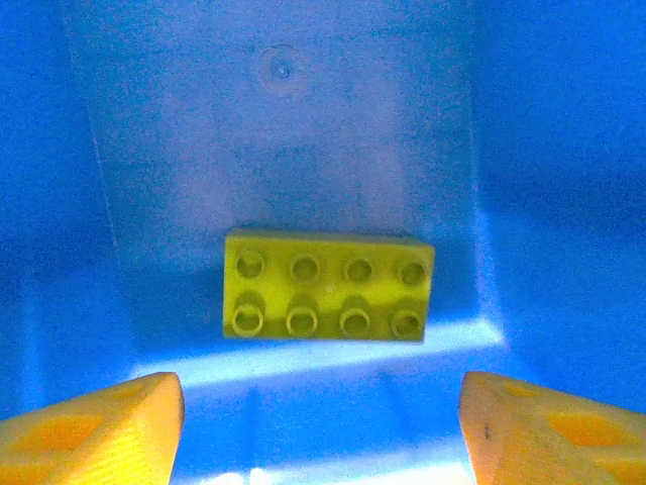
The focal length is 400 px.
Imagine wiping the image blank with a sideways stroke beginning at the left border. Does the blue bin at (565, 151) vanish ahead of the centre point?

no

With sorted(objs, key=lambda o: o.x), would the blue bin at (565, 151) appear after or before a detection at the image's centre column?

after

